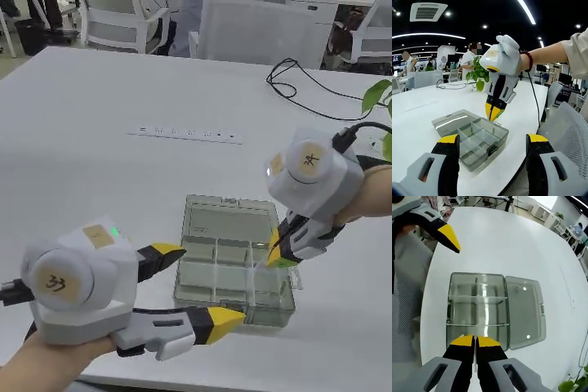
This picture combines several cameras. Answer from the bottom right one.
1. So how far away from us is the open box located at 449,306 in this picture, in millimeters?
It's roughly 158 mm from the lens.
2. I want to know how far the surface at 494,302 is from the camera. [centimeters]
The depth is 21.8 cm.
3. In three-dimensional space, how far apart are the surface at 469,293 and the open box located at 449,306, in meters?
It's about 0.067 m.
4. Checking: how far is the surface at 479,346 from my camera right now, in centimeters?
Approximately 7.7 cm.
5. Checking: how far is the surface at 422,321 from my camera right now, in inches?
Around 6.6 in.
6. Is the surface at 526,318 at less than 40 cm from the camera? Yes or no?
yes
